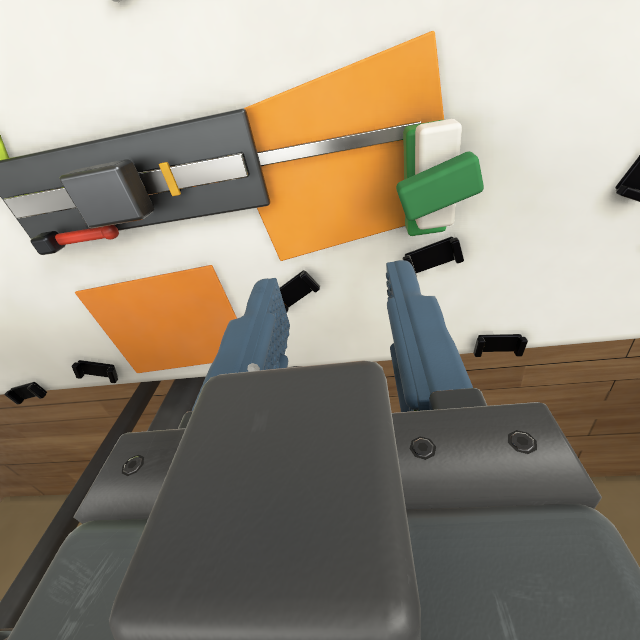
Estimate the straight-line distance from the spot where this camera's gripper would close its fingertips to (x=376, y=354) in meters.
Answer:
0.30

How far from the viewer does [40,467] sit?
7.106 ft

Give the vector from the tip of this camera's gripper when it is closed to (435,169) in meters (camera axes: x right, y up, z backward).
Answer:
(0.077, 0.099, -0.092)

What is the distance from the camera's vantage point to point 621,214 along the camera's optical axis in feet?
1.05

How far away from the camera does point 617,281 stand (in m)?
0.36

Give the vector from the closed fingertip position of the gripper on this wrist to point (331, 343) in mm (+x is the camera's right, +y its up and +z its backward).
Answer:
(8, -41, -279)

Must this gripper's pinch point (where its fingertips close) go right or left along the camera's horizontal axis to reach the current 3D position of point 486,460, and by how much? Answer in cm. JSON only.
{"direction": "right", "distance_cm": 2.3}

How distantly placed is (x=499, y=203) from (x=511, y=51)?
0.12 meters

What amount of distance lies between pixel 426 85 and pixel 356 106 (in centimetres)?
5.5

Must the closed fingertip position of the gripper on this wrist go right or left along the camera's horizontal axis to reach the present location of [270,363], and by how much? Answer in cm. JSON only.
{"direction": "left", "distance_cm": 2.5}

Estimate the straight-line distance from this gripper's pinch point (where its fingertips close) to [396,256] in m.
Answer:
0.22

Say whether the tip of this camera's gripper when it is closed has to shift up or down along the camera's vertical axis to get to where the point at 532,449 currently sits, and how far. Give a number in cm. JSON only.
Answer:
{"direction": "down", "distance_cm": 3.4}

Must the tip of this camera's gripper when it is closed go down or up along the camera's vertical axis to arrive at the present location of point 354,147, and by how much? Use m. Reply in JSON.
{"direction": "up", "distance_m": 0.137}

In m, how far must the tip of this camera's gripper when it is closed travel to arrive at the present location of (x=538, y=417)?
0.10

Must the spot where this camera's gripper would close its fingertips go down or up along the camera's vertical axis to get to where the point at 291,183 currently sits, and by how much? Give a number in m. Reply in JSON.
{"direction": "up", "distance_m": 0.115}

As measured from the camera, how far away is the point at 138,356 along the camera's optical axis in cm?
46.6

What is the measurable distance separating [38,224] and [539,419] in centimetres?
44.6

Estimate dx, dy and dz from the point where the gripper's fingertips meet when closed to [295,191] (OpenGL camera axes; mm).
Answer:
(-30, 110, -163)

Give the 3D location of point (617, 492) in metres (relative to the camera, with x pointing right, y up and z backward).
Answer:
(1.555, -0.902, -1.788)

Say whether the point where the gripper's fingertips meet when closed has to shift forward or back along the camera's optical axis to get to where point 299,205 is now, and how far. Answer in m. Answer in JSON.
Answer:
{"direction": "forward", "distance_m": 0.171}
